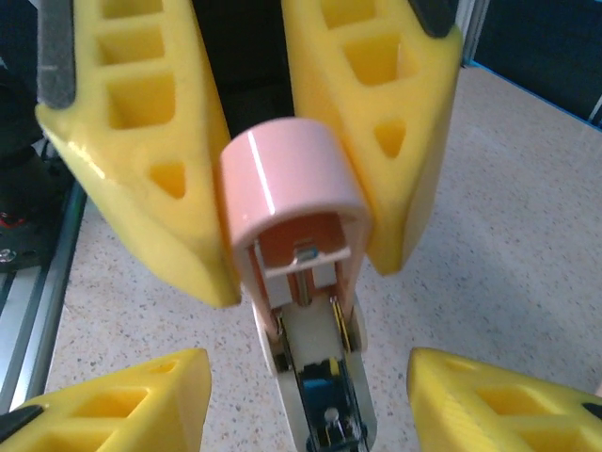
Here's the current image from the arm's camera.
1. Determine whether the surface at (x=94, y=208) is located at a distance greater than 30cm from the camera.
yes
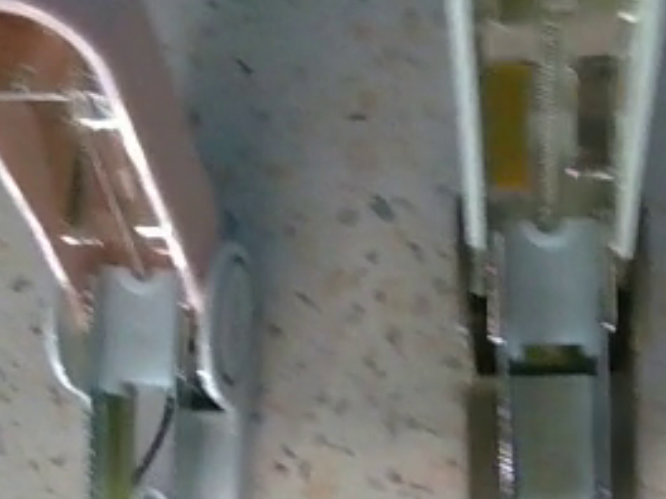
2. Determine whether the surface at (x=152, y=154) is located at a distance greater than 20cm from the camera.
no
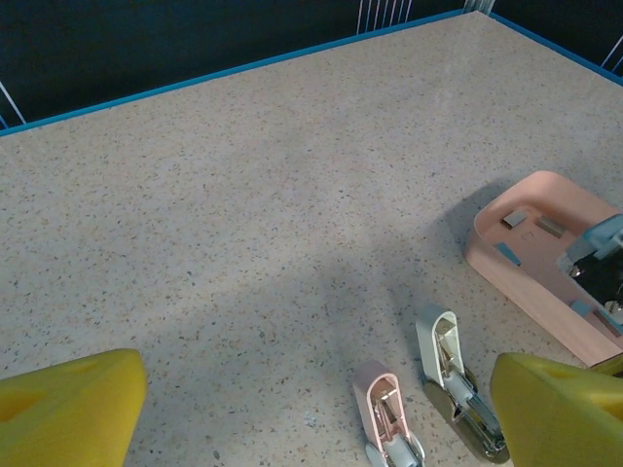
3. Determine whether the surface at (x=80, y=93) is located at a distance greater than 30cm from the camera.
yes
